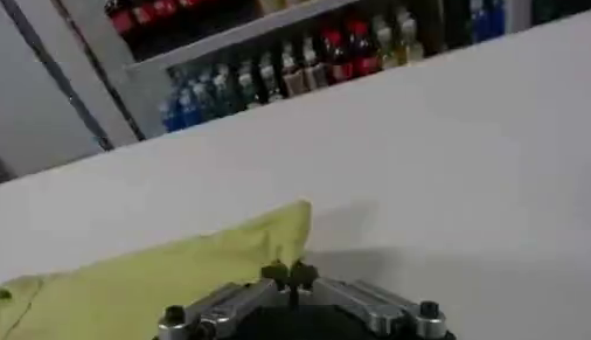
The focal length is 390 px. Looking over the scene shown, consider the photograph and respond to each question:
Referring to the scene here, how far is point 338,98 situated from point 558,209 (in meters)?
0.249

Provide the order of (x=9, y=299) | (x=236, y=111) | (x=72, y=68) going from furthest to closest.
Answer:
(x=72, y=68)
(x=236, y=111)
(x=9, y=299)

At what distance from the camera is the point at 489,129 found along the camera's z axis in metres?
0.310

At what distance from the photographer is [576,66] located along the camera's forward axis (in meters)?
0.340

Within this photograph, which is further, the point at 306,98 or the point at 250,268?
the point at 306,98

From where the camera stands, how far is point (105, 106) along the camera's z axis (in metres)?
1.886

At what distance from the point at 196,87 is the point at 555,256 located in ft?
3.783

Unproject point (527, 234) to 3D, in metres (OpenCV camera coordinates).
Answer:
(0.133, 0.037, 0.225)

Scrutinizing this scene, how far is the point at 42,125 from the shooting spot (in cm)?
194.8

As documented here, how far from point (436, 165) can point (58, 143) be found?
7.193 feet

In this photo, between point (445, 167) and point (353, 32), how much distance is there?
926 mm

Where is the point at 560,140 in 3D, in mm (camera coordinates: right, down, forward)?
(184, -20, 276)

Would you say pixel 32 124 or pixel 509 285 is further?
pixel 32 124

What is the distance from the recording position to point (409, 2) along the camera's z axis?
1.191m

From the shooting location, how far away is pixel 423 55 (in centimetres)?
114.8

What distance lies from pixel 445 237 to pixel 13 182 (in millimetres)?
603

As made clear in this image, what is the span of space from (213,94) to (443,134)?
39.54 inches

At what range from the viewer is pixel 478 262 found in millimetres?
220

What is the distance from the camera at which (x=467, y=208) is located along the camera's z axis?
0.832 ft

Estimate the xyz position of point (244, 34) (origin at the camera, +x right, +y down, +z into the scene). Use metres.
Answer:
(-0.144, -0.377, 1.098)

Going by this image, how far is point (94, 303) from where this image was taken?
29.1 cm

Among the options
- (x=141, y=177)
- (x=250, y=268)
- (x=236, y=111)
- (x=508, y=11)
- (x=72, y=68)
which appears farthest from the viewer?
(x=72, y=68)
